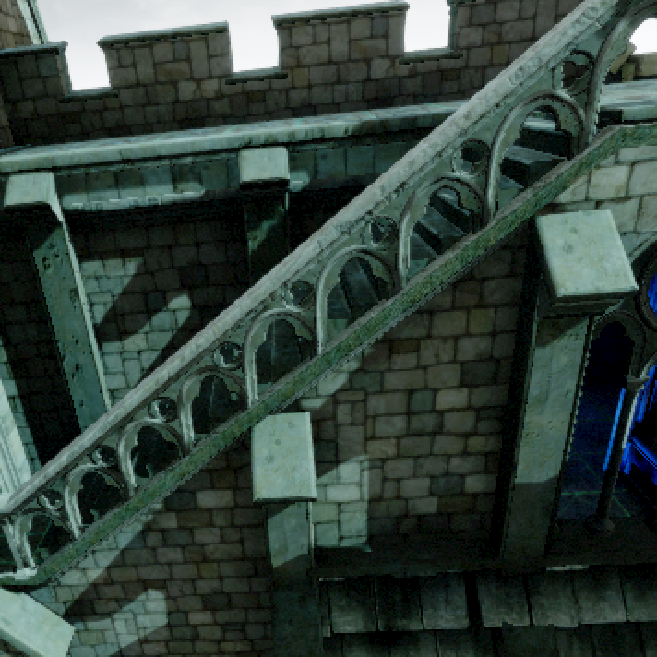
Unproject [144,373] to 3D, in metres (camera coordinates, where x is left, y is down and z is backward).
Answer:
(3.16, 0.78, -9.76)

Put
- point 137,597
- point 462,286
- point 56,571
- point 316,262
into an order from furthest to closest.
point 137,597 → point 56,571 → point 462,286 → point 316,262

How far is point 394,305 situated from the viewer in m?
6.86

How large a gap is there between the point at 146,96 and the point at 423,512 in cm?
910

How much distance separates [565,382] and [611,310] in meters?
0.98

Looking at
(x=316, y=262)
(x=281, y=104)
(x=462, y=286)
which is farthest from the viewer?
(x=281, y=104)

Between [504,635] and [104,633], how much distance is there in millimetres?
6059

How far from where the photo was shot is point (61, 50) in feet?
37.4

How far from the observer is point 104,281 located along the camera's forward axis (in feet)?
30.0

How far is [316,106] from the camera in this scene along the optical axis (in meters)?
12.0

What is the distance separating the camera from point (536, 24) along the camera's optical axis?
12016 millimetres

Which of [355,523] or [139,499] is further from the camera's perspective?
[355,523]

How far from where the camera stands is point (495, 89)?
619cm

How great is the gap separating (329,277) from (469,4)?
747cm

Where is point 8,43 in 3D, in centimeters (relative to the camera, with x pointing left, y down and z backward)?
(644, -566, -1186)

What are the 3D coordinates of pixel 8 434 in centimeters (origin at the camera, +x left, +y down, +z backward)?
(548, 179, -928)

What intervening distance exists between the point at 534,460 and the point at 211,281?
17.3ft

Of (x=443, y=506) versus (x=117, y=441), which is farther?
(x=443, y=506)

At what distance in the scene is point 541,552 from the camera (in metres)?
8.12

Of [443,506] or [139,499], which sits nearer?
[139,499]

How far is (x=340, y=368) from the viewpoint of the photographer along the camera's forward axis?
24.0 ft

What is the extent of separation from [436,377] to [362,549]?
2.76 meters

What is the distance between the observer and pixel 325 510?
8068 mm
